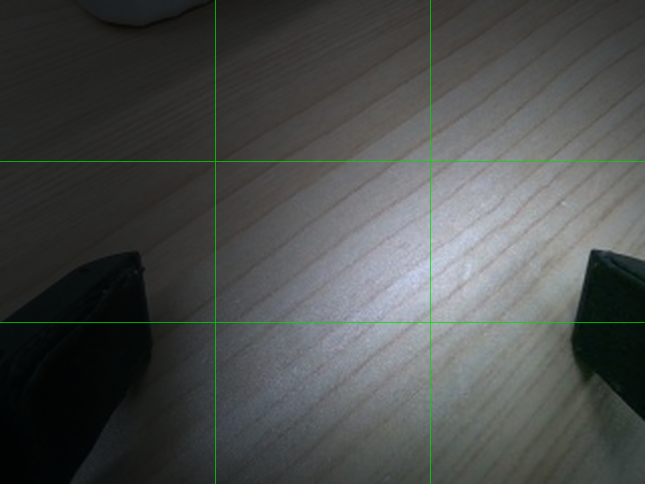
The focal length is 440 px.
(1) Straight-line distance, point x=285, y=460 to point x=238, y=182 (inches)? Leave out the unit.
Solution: 2.7
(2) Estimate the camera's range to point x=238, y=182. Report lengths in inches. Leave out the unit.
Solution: 4.6
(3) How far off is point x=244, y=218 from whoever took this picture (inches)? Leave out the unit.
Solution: 4.4
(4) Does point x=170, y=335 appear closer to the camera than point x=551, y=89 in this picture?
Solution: yes
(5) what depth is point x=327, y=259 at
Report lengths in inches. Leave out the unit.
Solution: 4.2
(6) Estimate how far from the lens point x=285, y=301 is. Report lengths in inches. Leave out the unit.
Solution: 4.0
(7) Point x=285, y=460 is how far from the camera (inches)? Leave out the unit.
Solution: 3.4
